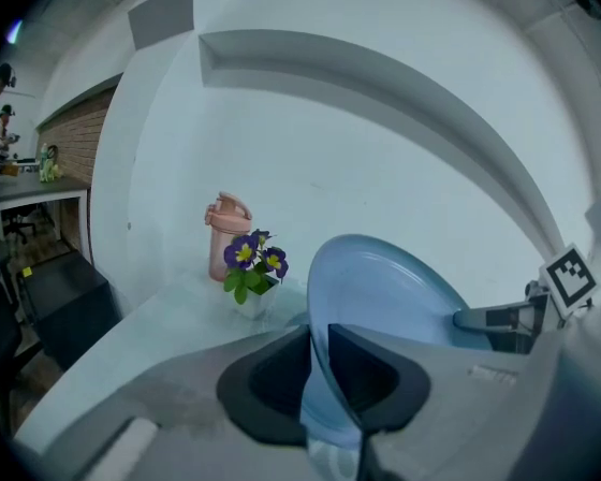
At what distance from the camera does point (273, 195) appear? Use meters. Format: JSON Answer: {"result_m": 0.536}
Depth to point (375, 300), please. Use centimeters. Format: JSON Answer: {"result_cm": 15.2}
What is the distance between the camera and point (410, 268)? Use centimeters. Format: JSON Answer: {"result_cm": 18.8}
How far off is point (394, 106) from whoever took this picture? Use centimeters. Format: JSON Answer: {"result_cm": 42.1}
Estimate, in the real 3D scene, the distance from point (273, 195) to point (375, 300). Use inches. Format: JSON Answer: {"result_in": 18.6}
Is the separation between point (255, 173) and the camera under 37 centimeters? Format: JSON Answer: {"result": false}
